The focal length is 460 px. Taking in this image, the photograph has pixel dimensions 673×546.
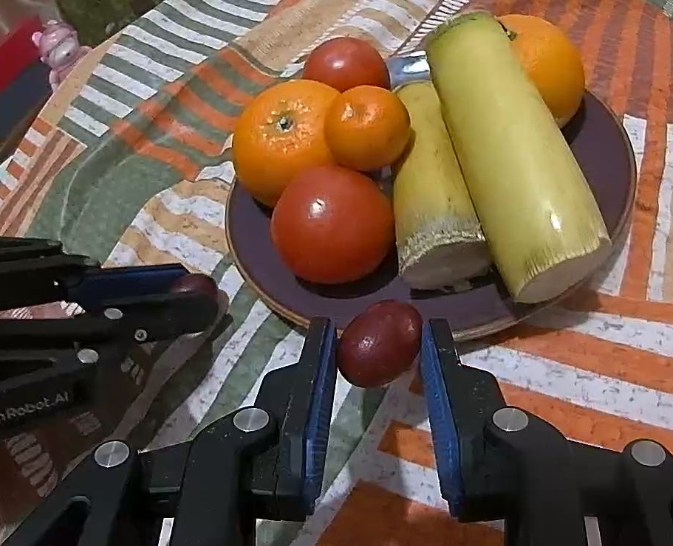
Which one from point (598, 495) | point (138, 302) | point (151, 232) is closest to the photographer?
point (598, 495)

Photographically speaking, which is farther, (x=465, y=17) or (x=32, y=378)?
(x=465, y=17)

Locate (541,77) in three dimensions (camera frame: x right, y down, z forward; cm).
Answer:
(8.7, -8.3, 16.9)

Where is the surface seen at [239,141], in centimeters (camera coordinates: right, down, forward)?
(-4.5, -6.0, 20.2)

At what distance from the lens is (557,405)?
0.442 ft

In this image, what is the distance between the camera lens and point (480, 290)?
0.161m

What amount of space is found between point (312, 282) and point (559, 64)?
0.468ft

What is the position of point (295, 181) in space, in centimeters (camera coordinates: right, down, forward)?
(-1.6, -3.6, 17.7)

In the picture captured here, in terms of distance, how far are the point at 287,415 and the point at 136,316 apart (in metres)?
0.099

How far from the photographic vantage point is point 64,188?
0.920 ft

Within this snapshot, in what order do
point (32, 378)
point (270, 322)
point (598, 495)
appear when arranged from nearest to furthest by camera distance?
point (598, 495)
point (32, 378)
point (270, 322)

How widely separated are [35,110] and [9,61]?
139 mm

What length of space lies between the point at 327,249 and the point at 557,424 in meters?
0.100

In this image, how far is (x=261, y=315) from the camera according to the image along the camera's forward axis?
19.4cm

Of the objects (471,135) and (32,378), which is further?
(471,135)

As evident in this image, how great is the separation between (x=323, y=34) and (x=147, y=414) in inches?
12.11

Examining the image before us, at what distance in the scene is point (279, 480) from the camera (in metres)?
0.072

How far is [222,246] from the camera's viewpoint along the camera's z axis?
0.222m

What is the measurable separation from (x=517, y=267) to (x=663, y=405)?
0.076m

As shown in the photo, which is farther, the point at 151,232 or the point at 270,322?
the point at 151,232

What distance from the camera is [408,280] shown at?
16.3 cm

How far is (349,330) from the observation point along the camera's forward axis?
126mm

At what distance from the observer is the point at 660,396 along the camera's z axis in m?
0.123
